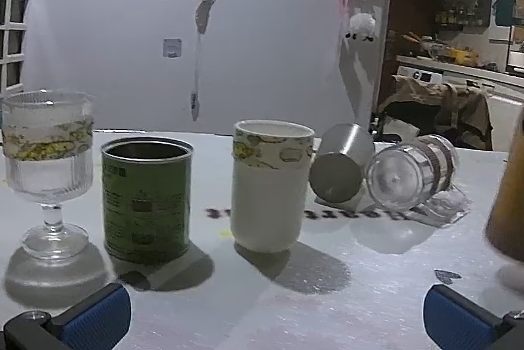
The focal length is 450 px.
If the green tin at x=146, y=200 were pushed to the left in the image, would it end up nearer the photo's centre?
No
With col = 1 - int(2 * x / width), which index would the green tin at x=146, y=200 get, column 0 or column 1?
Column 1
